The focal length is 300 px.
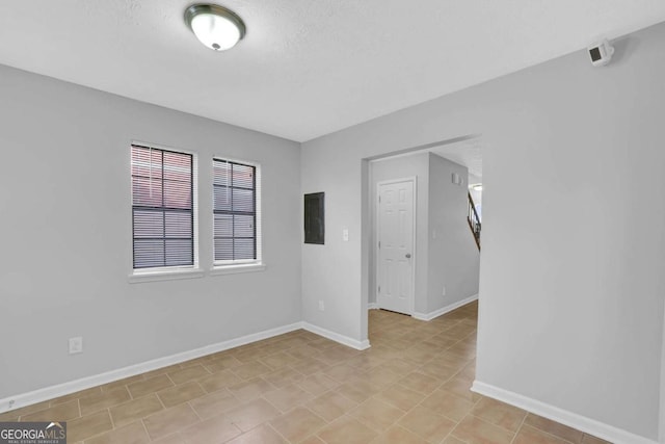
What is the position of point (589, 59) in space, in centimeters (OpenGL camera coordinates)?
(173, 109, -203)

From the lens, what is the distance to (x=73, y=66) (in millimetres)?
2268

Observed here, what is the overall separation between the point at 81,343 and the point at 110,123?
195cm

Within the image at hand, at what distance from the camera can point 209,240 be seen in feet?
11.0

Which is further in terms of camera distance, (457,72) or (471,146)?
(471,146)

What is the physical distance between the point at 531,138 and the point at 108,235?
11.9 ft

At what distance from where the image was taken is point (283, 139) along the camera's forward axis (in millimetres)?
4027

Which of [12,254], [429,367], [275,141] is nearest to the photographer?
[12,254]

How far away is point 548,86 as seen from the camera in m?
2.20

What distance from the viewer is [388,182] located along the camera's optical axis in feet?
16.8

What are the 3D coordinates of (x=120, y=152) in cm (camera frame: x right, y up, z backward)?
(-196, 64, -278)

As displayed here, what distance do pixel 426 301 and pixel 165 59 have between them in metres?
4.28

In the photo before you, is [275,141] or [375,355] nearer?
[375,355]

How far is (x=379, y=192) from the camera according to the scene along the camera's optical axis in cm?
525

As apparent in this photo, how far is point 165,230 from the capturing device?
3107 mm

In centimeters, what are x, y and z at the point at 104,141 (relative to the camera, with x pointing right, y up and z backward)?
(-204, 72, -269)

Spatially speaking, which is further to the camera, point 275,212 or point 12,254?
point 275,212

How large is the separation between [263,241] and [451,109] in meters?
2.58

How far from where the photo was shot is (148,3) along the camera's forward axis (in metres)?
1.60

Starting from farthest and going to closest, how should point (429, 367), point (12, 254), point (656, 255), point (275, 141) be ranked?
point (275, 141), point (429, 367), point (12, 254), point (656, 255)

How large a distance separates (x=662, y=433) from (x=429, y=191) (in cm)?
333

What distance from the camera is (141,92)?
269 centimetres

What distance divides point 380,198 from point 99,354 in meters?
4.20
